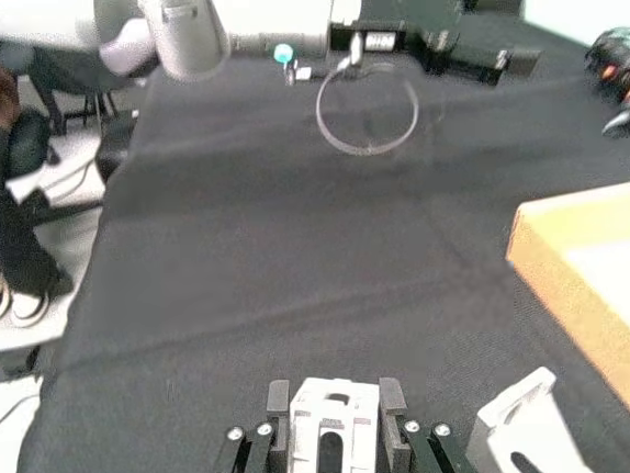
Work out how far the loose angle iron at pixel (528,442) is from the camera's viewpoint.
0.183 metres
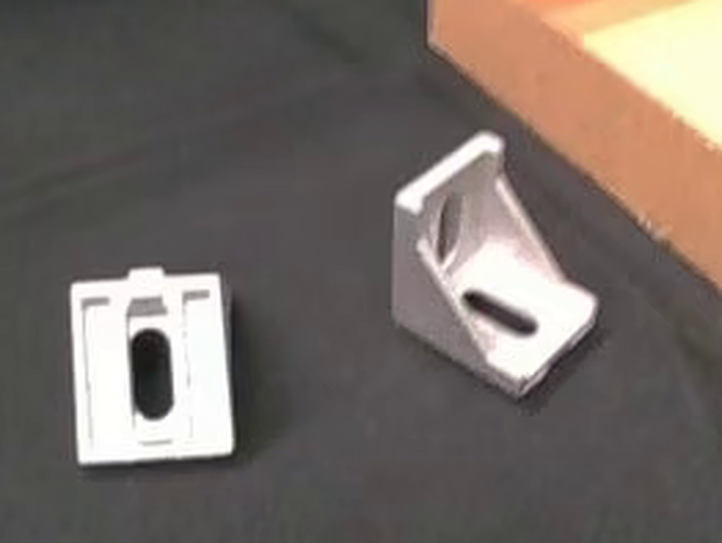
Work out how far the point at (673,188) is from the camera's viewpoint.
0.289 metres
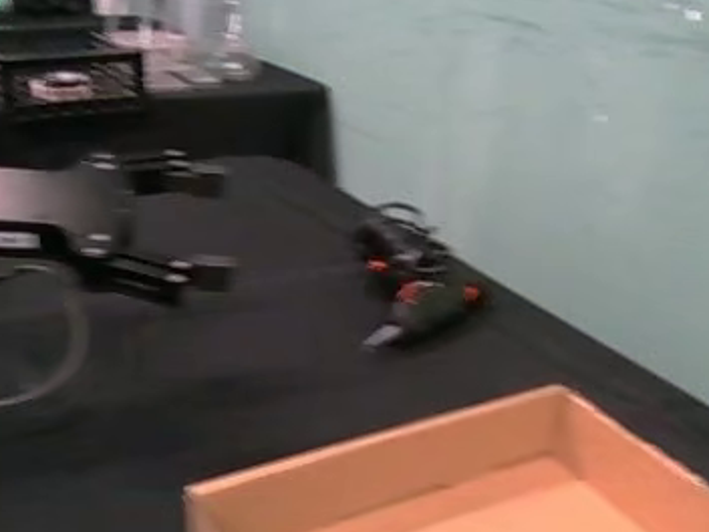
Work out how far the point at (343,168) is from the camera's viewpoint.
1.400 metres
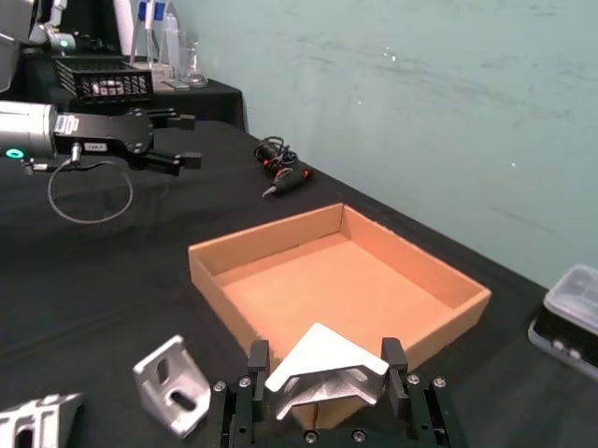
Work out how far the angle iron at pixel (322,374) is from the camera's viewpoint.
0.148 metres
